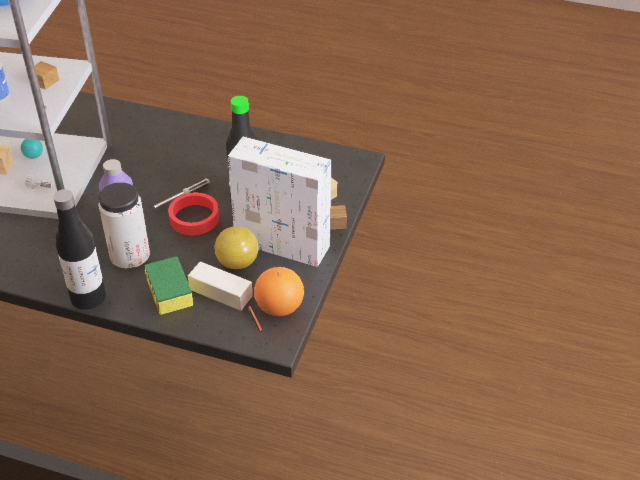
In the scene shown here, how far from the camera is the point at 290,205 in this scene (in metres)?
1.571

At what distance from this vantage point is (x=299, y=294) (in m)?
1.531

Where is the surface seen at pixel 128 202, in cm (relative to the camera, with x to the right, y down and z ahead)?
(-32.0, -6.3, 154.7)

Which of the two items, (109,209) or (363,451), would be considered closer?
(109,209)

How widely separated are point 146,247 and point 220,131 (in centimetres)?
39.3

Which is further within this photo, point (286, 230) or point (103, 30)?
point (103, 30)

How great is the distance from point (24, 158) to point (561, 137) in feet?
6.769

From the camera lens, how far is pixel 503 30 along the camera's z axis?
381.1 cm

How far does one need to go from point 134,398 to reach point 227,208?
916 millimetres

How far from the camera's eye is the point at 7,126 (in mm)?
1609

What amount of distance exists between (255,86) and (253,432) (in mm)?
1558

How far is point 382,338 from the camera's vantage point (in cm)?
262.4

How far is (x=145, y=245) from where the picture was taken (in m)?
1.630

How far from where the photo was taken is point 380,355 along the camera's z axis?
8.462 feet

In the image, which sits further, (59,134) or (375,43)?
(375,43)

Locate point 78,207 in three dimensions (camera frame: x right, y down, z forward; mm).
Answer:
(-459, -62, 1759)

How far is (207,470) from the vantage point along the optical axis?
231.3 cm
